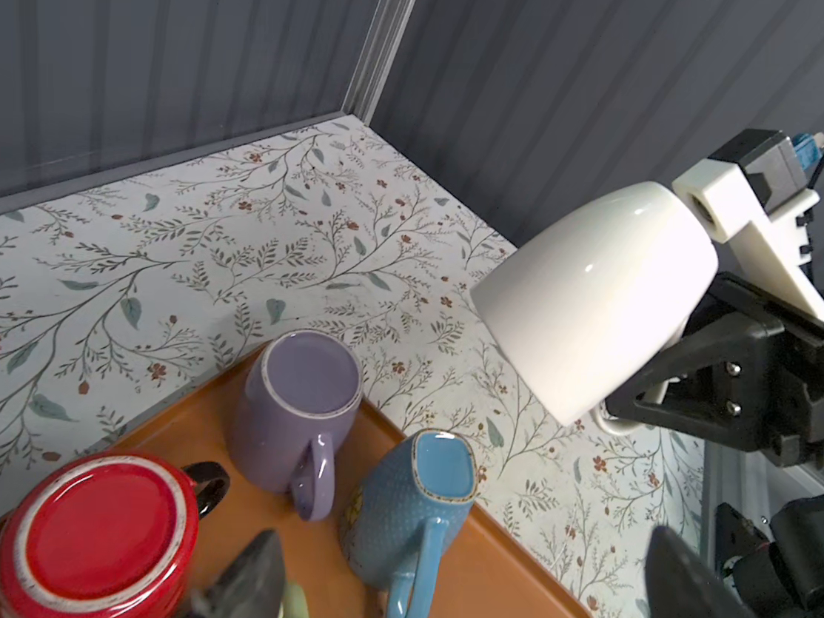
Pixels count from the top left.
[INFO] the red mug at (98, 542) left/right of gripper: left
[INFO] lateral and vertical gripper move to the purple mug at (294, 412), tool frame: 10.9 centimeters to the left, then 13.9 centimeters down
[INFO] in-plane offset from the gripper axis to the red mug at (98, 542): 17.6 centimeters to the left, then 13.1 centimeters down
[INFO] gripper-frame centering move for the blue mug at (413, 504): 3.0 centimeters to the left, then 18.1 centimeters down
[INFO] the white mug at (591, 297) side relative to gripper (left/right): right
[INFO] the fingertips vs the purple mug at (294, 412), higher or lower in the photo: lower
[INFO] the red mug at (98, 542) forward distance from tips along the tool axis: 10.2 centimeters
